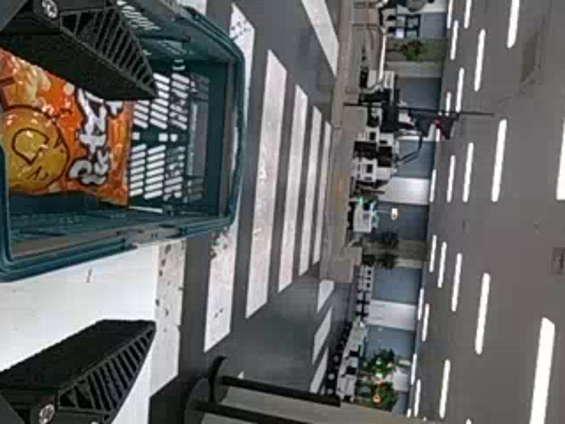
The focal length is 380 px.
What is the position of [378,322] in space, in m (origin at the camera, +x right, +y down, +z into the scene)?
(3.585, 4.105, 14.073)

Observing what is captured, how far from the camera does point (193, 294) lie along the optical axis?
2.309m

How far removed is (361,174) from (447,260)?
3.178 m

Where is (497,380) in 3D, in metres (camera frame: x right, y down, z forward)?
(2.792, 2.199, 4.825)

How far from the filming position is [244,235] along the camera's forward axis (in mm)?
3005

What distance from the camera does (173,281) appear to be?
2075 mm

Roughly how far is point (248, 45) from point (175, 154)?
8.206 ft

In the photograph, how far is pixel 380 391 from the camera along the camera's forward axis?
954.4 cm

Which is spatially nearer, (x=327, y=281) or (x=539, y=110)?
(x=539, y=110)

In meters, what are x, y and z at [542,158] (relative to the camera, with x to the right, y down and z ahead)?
(2.923, -0.605, 4.129)

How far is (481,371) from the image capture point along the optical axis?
5.565 meters

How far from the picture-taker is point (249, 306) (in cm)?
327.9

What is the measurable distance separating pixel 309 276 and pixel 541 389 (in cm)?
316.0

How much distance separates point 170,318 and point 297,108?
273.8 cm

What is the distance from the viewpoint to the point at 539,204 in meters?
4.101

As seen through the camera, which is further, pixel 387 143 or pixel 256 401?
pixel 387 143

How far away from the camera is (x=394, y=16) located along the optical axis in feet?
42.815

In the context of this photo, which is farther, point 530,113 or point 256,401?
point 530,113

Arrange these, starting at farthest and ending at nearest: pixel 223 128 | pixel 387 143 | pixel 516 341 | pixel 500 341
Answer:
pixel 387 143 → pixel 500 341 → pixel 516 341 → pixel 223 128

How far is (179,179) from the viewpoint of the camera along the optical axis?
47.0 cm

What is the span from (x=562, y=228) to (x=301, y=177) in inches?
107.20

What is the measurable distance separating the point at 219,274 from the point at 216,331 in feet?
1.302

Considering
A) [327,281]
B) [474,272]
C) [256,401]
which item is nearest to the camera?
[256,401]
